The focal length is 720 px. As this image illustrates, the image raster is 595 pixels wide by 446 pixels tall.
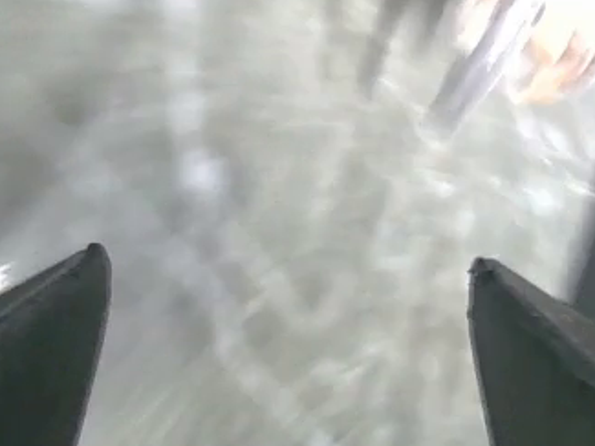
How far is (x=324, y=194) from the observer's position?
0.961ft

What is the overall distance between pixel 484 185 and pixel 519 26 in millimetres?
122

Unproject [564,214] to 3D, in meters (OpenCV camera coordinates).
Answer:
(0.158, -0.005, 0.418)

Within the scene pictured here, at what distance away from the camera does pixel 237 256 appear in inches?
10.54

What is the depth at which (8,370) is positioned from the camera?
105mm

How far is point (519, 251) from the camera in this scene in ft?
1.28

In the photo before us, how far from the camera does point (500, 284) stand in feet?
0.42

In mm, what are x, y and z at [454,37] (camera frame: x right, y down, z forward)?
(75, -89, 335)

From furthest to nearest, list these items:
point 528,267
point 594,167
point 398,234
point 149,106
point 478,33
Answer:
point 594,167, point 528,267, point 398,234, point 478,33, point 149,106

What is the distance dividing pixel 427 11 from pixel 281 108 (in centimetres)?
9.6

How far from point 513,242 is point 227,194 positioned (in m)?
0.19

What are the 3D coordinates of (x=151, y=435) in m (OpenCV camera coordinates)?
(-0.051, 0.074, 0.254)

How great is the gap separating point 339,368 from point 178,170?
0.12m

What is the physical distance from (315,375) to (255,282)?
0.177ft

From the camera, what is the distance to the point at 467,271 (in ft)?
1.19

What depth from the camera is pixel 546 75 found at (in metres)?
0.28

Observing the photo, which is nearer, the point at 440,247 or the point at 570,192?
the point at 440,247

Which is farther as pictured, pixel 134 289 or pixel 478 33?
pixel 478 33

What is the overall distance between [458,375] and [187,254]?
0.18 meters

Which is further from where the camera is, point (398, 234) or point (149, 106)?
point (398, 234)

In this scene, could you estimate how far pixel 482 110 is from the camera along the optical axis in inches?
13.99

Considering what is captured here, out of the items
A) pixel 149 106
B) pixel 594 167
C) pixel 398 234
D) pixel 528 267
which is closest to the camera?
pixel 149 106

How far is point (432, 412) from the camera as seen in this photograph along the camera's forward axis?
35.7 centimetres
